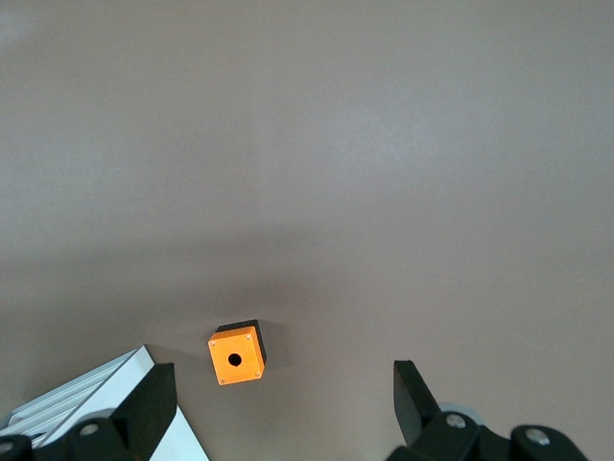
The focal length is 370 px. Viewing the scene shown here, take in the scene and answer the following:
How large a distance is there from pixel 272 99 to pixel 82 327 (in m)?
0.526

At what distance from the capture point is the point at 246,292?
643 mm

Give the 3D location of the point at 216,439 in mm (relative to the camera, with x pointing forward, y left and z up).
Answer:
(689, 174, -388)

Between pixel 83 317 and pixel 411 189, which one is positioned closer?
pixel 411 189

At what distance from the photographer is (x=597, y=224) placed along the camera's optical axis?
59.8 centimetres

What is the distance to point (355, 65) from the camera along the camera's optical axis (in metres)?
0.578

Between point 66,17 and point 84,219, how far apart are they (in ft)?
1.062

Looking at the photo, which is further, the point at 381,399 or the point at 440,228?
the point at 381,399

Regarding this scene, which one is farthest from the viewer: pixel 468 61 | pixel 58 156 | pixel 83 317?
pixel 83 317

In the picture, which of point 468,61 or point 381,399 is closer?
point 468,61

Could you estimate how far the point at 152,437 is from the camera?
12.7 centimetres

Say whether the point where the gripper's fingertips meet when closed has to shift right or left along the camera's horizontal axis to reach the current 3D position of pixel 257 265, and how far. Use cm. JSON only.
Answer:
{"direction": "left", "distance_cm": 7.7}

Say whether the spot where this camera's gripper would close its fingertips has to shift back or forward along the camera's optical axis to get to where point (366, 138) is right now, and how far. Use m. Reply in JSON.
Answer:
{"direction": "forward", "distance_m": 0.431}

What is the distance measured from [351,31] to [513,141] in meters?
0.309

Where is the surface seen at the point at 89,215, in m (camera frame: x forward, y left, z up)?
(0.635, 0.378, 0.028)

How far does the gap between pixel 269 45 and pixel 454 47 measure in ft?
0.941

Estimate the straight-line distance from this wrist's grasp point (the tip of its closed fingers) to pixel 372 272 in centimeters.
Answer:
47.8

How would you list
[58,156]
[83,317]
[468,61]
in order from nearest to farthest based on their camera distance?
[468,61] → [58,156] → [83,317]

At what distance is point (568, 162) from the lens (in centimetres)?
58.6

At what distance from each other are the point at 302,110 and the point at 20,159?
19.16 inches

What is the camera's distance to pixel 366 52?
0.574 m

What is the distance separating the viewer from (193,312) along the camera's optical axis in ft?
2.143

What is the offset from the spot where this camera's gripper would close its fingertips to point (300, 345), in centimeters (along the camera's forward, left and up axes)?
(48.9, 0.4, -13.9)

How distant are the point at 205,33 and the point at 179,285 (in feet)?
1.368

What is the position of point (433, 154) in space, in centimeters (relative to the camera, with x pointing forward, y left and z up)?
(59.4, -19.8, 12.5)

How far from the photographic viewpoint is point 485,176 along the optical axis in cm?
59.5

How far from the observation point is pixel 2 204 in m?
0.638
